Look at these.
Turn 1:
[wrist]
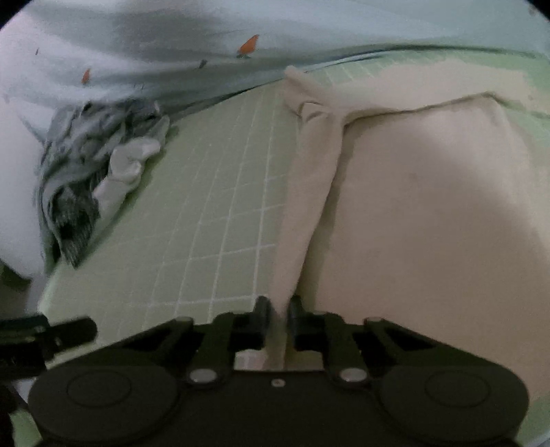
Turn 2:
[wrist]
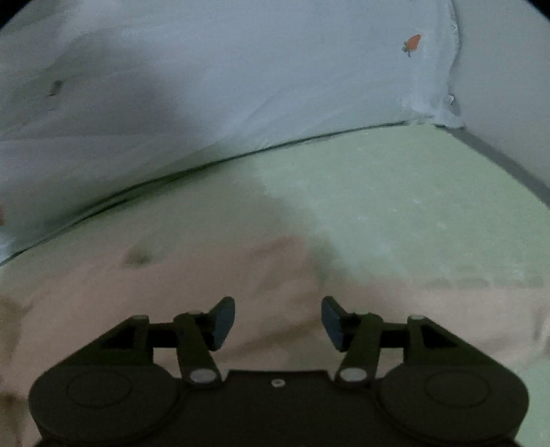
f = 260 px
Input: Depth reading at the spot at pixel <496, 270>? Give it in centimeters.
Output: 16.8
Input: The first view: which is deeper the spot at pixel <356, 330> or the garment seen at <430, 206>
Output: garment seen at <430, 206>
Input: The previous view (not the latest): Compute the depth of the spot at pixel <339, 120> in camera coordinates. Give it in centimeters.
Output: 27.9
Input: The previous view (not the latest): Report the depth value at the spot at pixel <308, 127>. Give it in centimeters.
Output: 28.4
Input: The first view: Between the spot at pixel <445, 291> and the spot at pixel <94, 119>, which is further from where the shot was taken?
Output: spot at pixel <94, 119>
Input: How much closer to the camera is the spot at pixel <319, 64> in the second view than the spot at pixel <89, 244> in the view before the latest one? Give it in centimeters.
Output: 5.3
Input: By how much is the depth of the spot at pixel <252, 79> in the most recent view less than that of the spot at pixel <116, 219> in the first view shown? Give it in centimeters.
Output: 9.4
